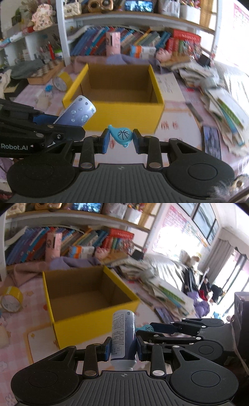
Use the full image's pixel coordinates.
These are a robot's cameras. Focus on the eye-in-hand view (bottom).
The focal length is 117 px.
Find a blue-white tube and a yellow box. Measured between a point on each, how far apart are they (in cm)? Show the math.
Blue-white tube: pixel (124, 335), depth ≈ 13.4 cm
Yellow box: pixel (93, 326), depth ≈ 27.8 cm
Offset in the image plane ≈ 7.7 cm
Depth offset = 27.8 - 13.4 = 14.4 cm
Distance = √(offset in the image plane² + depth offset²) = √(7.7² + 14.4²) = 16.3 cm
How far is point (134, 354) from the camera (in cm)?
12.7
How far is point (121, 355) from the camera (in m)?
0.123
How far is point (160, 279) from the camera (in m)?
0.709
